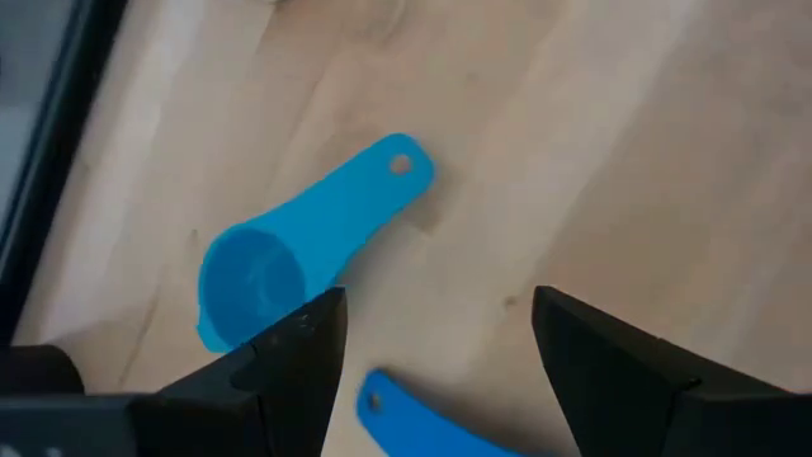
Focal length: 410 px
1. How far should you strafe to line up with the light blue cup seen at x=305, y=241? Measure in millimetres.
Left 55 mm
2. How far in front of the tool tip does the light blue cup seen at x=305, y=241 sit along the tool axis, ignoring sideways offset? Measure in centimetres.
6.6 cm
